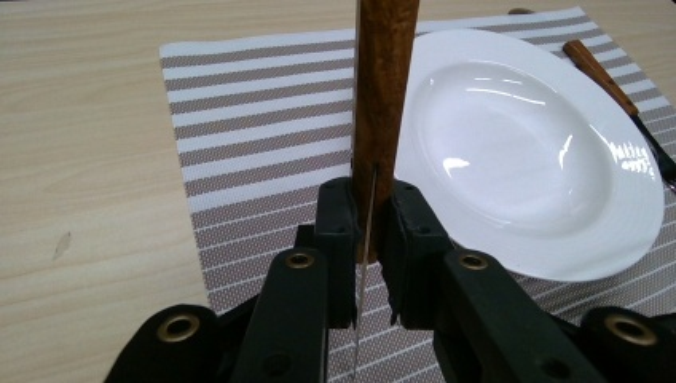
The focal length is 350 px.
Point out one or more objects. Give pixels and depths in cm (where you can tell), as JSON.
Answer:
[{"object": "striped placemat", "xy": [255, 120], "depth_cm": 25.2}, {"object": "wooden-handled fork", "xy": [613, 88]}, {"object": "white plate", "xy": [517, 160], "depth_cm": 26.3}]

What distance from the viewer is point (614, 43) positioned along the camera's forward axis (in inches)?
14.72

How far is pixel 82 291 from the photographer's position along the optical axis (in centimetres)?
18.3

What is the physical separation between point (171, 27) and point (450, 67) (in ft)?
0.76

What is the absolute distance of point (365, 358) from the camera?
18.9 centimetres

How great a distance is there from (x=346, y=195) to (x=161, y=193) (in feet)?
0.54

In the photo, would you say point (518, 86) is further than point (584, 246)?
Yes

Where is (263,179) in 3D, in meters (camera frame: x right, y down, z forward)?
(-0.049, -0.008, 0.231)

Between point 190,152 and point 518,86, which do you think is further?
point 518,86

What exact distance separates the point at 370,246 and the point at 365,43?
57mm

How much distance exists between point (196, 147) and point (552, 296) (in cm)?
25.4

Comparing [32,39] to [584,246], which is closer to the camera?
[584,246]

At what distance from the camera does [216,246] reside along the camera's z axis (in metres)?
0.20

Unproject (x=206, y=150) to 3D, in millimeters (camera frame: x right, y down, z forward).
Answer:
(-89, -28, 234)

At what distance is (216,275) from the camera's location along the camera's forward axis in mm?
197

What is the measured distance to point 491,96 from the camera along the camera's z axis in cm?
28.6

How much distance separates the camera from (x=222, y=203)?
218 mm

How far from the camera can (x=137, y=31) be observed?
0.28 metres
